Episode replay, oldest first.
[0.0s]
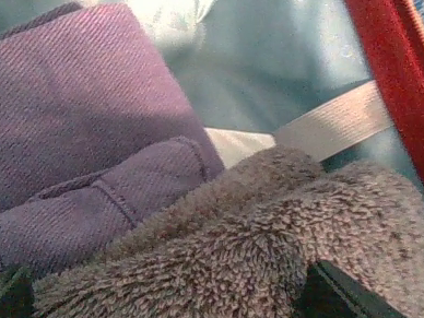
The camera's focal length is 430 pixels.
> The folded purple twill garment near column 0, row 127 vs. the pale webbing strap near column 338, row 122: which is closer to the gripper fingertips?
the folded purple twill garment
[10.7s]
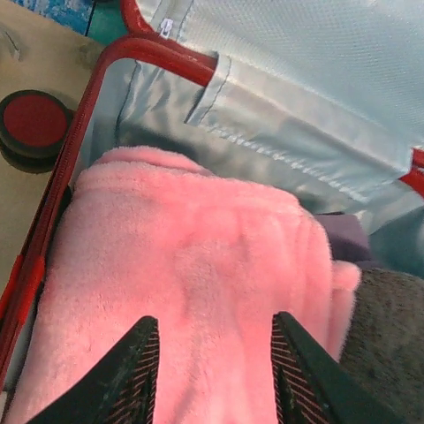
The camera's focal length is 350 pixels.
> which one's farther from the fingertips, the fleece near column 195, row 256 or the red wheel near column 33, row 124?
the red wheel
